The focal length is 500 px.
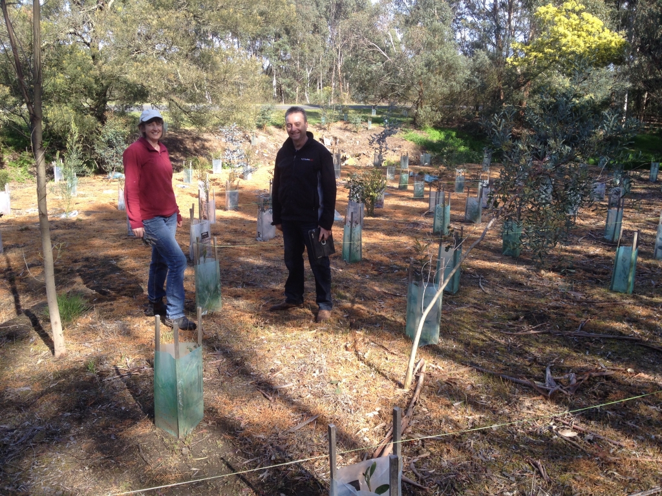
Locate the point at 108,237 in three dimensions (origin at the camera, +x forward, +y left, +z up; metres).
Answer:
(7.12, 3.16, 0.14)

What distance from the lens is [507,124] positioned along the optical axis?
326cm

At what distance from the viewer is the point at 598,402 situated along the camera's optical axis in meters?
2.97

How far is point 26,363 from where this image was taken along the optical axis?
10.8 ft

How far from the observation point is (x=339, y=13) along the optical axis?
48625 millimetres

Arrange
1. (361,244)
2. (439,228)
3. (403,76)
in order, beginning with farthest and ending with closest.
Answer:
(403,76)
(439,228)
(361,244)

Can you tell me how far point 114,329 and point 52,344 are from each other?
0.43m

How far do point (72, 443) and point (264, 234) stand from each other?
4651 millimetres

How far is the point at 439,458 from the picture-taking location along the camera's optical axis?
2473 millimetres

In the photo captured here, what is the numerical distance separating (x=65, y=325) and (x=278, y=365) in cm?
171

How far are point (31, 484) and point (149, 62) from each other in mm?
14097

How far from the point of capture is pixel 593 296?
15.7ft

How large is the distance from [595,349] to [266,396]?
94.9 inches

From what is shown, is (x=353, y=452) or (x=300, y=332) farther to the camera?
(x=300, y=332)

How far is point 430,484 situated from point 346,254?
3.78 meters

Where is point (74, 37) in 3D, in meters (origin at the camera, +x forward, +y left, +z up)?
(14.49, 7.41, 6.09)

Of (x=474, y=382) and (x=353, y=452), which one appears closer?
(x=353, y=452)

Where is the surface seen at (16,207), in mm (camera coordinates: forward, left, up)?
(9781, 6125, 787)

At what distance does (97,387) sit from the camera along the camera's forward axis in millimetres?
3047

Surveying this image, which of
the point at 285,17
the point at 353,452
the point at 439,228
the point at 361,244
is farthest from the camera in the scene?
the point at 285,17

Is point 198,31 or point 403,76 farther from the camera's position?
point 403,76

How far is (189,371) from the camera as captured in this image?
8.37 ft

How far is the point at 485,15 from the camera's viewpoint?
3431 centimetres
